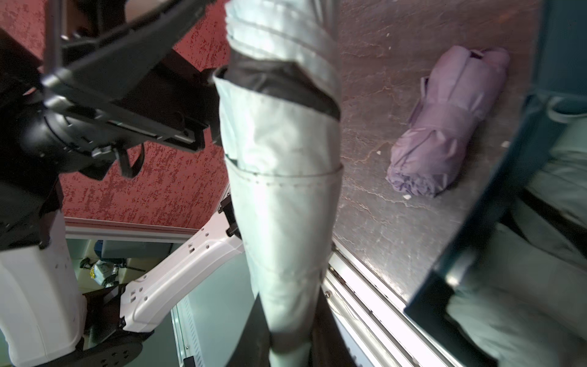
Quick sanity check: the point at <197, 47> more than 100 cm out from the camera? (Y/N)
N

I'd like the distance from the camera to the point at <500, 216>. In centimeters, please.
15.5 cm

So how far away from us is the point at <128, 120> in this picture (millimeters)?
122 mm

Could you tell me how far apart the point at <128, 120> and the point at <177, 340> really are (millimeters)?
767 mm

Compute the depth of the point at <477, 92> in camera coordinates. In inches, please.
8.8 in

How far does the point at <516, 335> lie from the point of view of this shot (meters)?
0.126 m

